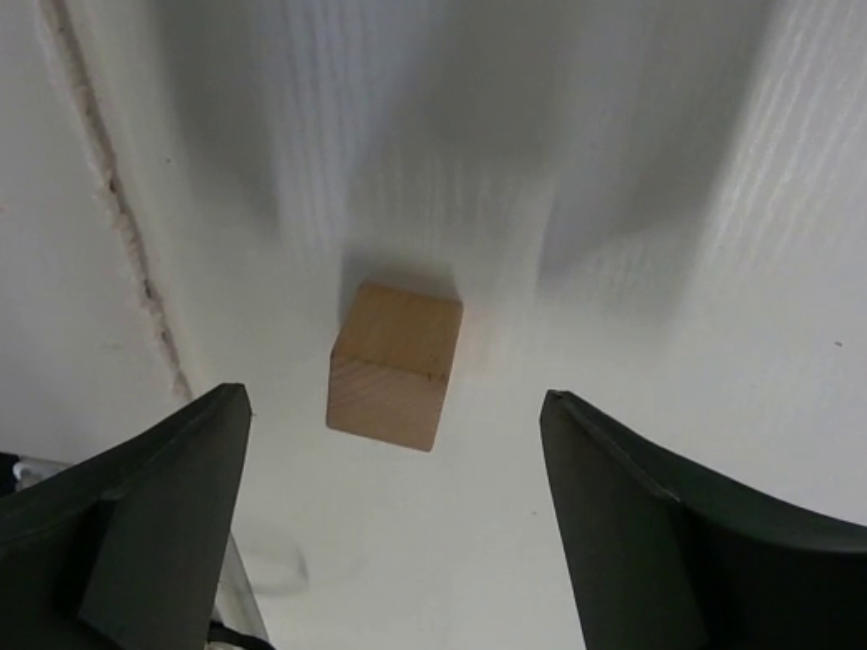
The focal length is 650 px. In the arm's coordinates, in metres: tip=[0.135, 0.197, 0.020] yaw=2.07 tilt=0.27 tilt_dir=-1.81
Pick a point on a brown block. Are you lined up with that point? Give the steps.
Brown block: at (395, 347)
Where the gripper would land: (402, 361)
Offset right in the picture: about -0.002 m
Offset up in the picture: about 0.001 m
Picture right, in the arm's axes = (cos(yaw), sin(yaw)) = (cos(2.07), sin(2.07)) = (-0.479, 0.878)
Picture up, in the arm's axes = (-sin(yaw), cos(yaw)) = (-0.878, -0.479)
Move = offset right * picture right + offset up * picture up = -0.002 * (-0.479, 0.878) + 0.001 * (-0.878, -0.479) = (0.000, -0.002) m
New position = tip + move = (0.135, 0.197) + (0.000, -0.002) = (0.135, 0.195) m
Distance to move = sqrt(0.000^2 + (-0.002)^2) = 0.002 m
Lined up (within 0.02 m)? 0.002 < 0.02, so yes
